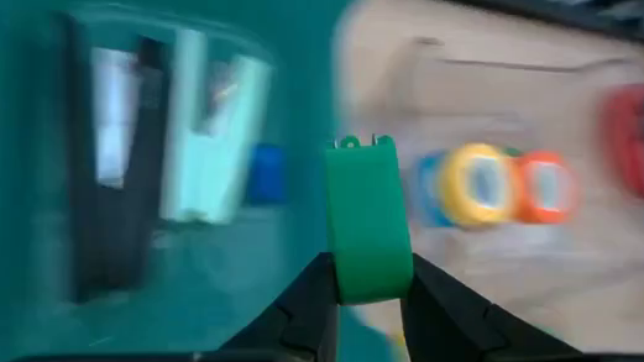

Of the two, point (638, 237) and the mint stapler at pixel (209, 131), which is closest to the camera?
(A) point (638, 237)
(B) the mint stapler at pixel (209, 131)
B

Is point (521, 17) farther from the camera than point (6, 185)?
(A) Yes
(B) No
A

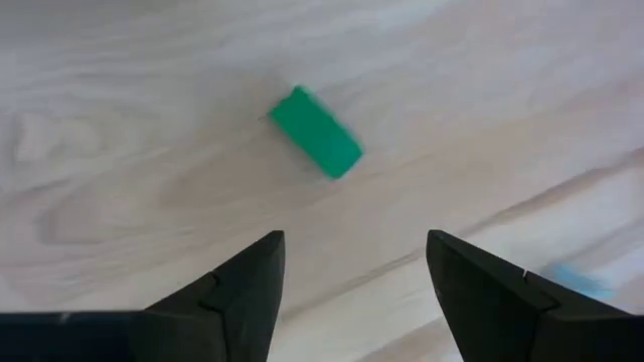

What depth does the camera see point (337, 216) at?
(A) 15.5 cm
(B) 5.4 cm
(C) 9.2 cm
A

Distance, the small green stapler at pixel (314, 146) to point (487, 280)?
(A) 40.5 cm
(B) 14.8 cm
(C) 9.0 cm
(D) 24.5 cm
C

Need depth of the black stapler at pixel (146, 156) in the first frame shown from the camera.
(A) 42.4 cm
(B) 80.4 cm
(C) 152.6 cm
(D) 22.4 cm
D

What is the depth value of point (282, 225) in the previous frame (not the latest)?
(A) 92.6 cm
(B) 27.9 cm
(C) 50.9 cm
B

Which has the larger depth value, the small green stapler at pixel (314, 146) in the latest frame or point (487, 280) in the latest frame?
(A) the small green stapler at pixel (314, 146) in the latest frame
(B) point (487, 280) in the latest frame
A

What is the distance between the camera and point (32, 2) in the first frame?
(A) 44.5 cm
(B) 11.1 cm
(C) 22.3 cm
C

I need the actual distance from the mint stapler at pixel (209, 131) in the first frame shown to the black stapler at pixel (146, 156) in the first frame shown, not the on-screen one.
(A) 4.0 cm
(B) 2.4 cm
A

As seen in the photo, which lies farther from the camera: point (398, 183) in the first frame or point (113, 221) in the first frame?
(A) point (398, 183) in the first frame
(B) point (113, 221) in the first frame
B

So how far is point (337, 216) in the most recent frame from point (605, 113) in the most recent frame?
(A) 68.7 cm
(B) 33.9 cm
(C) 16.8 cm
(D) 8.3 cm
C

